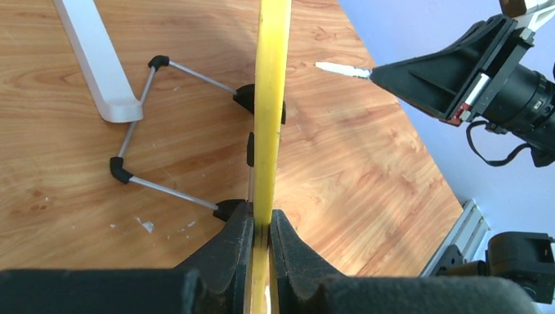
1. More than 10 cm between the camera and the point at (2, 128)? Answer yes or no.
Yes.
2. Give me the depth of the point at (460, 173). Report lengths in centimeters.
78.3 cm.
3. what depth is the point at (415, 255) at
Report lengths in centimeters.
53.9 cm.
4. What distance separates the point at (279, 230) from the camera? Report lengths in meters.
0.109 m.
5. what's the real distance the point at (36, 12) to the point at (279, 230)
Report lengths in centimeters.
33.3 cm.
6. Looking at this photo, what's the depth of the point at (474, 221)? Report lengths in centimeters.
73.4 cm.
